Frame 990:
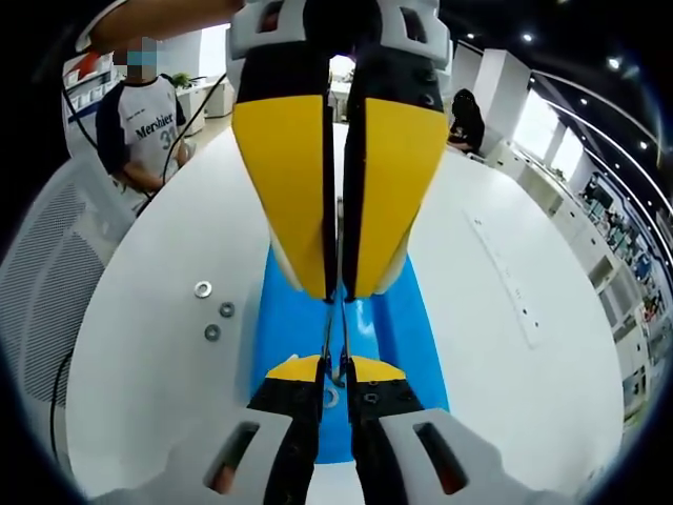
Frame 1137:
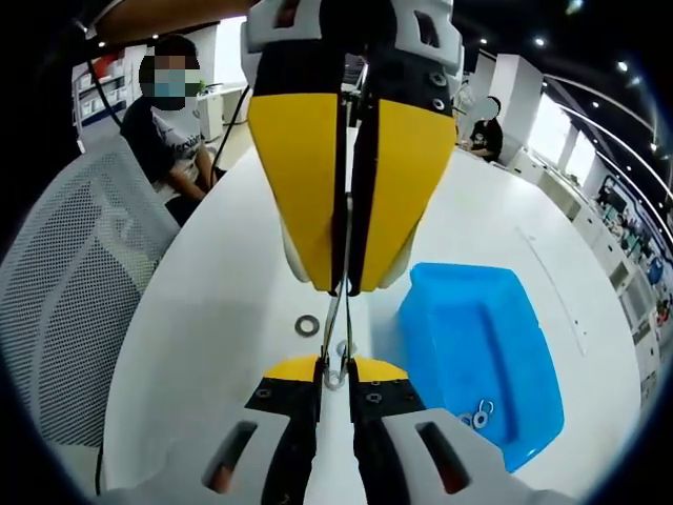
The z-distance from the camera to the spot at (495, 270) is 168 mm.
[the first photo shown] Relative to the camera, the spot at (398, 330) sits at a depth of 184 mm.
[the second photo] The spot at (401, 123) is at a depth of 43 mm.
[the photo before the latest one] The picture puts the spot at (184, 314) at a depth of 170 mm.
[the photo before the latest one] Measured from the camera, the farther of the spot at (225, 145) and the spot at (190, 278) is the spot at (225, 145).
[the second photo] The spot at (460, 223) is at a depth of 311 mm.
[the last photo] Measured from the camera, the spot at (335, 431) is 115 mm away.
